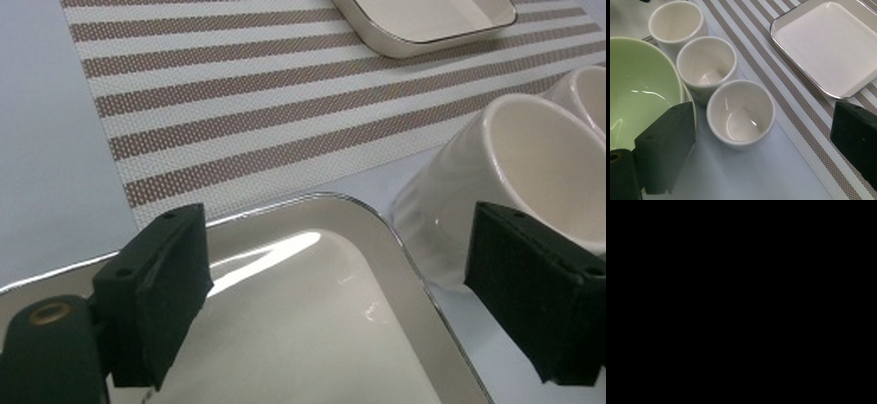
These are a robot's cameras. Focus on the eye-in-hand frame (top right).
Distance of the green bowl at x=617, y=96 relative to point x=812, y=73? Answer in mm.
~238 mm
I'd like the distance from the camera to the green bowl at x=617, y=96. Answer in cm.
~19.8 cm
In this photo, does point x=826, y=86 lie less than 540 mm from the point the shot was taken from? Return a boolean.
True
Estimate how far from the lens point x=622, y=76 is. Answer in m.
~0.188 m
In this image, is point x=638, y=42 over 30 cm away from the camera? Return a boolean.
False
